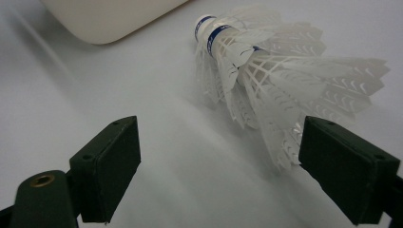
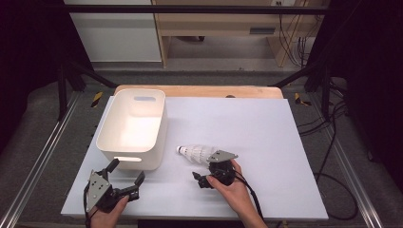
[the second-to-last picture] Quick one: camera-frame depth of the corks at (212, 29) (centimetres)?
13.6
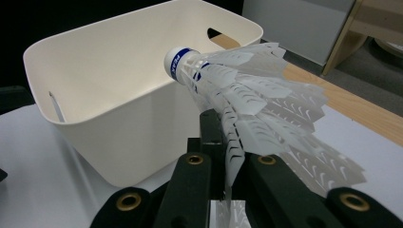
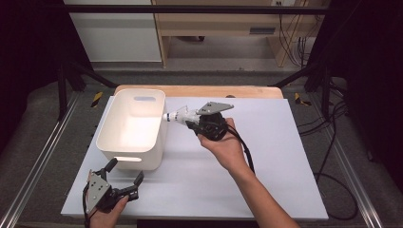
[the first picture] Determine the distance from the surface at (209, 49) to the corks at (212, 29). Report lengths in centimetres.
1.3
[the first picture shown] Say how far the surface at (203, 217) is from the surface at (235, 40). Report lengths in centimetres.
9.2
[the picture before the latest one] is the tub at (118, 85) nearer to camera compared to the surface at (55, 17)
yes
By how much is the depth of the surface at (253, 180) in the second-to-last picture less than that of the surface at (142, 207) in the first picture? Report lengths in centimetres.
4.4
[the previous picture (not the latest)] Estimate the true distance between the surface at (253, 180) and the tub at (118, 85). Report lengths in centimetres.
33.9
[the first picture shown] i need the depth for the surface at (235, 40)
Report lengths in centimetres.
10.7
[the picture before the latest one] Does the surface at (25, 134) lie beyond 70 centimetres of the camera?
no
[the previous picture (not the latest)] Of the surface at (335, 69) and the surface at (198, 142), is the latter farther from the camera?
no
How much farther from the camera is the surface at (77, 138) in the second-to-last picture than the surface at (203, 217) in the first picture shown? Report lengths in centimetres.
7.1
